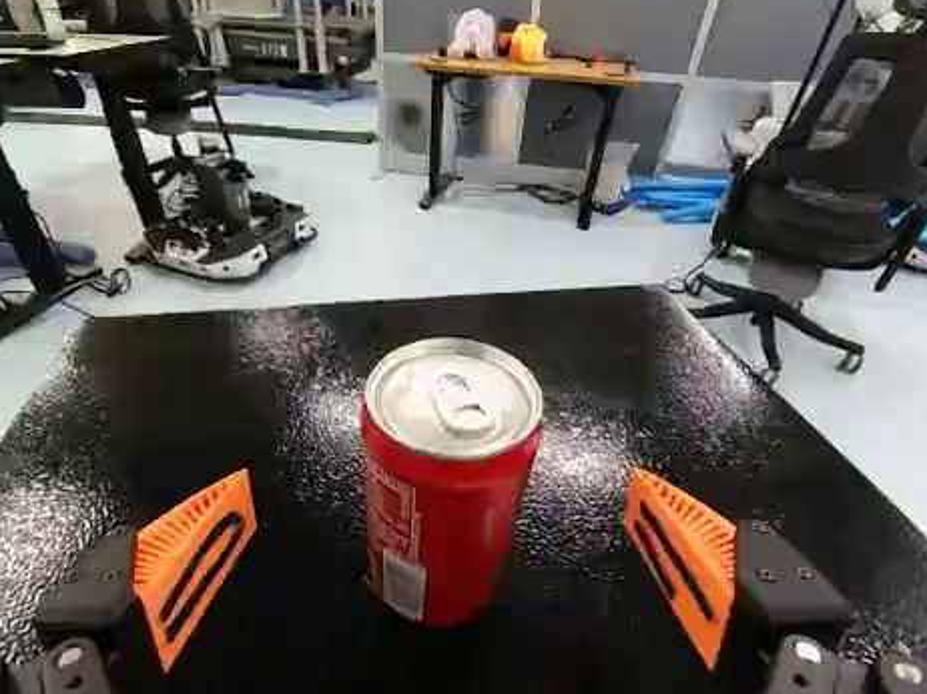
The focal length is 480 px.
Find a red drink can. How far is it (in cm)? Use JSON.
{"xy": [446, 516], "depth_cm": 14.6}
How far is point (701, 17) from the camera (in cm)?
233.2
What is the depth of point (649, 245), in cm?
242.4
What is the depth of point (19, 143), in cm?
336.1
